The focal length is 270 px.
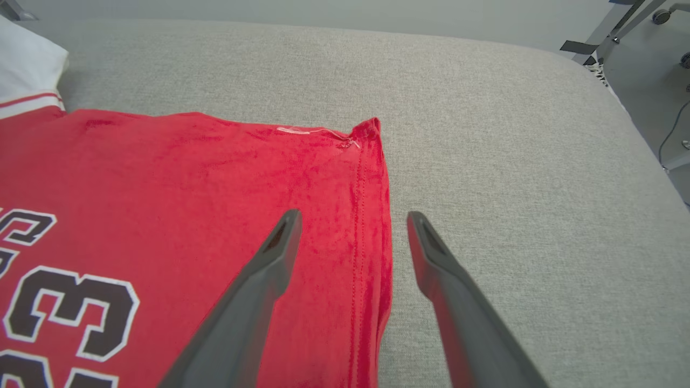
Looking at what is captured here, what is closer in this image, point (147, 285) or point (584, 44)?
point (147, 285)

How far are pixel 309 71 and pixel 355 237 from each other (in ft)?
0.55

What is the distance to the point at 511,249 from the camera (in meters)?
0.18

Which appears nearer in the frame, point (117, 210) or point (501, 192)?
point (117, 210)

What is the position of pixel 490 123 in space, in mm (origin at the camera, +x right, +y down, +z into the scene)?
(131, -62, 233)

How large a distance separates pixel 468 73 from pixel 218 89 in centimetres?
24.1

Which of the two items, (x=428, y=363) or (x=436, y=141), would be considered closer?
(x=428, y=363)

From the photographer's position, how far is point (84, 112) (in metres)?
0.19

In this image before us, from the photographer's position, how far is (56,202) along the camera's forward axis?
16.8 cm

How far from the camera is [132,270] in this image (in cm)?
15.0

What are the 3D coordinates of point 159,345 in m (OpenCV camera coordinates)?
(-0.096, 0.080, 0.135)

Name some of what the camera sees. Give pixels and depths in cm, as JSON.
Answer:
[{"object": "garment", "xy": [188, 178], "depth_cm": 17.9}, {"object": "hem", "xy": [372, 215], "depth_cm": 17.5}]

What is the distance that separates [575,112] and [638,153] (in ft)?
0.22

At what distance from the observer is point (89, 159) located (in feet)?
0.60

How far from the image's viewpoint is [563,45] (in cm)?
44.5

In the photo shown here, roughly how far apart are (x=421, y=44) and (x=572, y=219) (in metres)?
0.22

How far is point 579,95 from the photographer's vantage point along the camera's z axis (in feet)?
0.89

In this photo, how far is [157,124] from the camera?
0.632 feet
